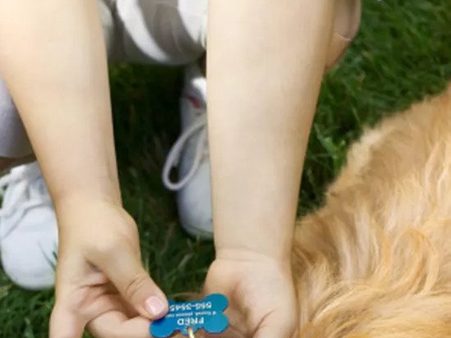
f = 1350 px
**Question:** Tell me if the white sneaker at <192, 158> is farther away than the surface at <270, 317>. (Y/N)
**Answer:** Y

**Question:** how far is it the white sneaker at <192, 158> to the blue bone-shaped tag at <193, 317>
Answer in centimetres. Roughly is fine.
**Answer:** 40

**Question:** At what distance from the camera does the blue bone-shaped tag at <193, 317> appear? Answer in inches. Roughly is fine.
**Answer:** 25

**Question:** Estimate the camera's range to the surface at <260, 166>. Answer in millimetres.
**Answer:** 708

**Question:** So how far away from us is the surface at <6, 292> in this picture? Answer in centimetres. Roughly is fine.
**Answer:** 99

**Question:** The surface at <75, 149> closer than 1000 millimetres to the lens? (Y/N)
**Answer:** Y

